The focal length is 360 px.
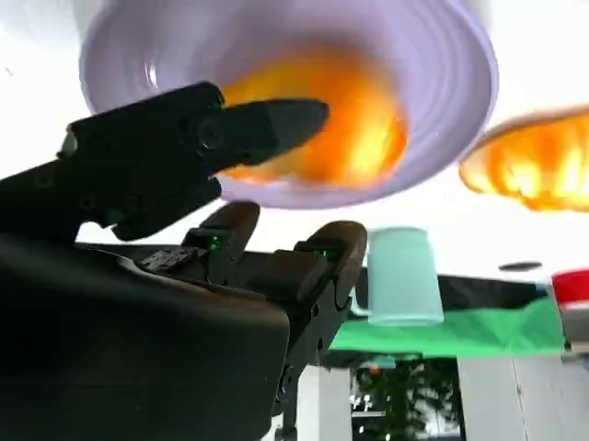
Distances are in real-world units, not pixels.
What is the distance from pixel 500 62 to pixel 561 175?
0.241 feet

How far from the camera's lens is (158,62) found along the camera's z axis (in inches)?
6.55

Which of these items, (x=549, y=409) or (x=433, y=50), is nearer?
(x=433, y=50)

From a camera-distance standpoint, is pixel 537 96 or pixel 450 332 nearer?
pixel 537 96

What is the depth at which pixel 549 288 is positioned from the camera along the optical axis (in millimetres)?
867

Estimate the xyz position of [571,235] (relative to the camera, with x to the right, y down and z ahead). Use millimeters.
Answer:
(302, 13, 390)

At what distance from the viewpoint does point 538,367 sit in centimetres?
201.3

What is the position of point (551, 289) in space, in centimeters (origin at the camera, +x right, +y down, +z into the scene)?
(62.4, 16.0, 86.6)

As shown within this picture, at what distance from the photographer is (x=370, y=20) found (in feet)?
0.48

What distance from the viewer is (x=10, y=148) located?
25.3 cm

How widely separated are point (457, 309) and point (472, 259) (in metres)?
0.37

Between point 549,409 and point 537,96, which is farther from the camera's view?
point 549,409

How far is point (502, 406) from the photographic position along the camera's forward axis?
6.786ft

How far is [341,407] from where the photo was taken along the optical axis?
2.21 metres

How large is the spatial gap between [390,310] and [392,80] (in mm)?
242

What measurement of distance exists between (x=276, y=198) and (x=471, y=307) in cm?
70.8

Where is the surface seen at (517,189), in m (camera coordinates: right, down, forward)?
(0.134, -0.021, 0.214)

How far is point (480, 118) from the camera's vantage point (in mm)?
173

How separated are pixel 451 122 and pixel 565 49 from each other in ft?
0.18

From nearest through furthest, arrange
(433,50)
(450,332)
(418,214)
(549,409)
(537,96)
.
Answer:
(433,50) < (537,96) < (418,214) < (450,332) < (549,409)

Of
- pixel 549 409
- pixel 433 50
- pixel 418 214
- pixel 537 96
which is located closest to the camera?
pixel 433 50

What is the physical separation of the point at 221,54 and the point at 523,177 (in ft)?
0.57

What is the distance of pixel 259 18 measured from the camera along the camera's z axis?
0.490ft
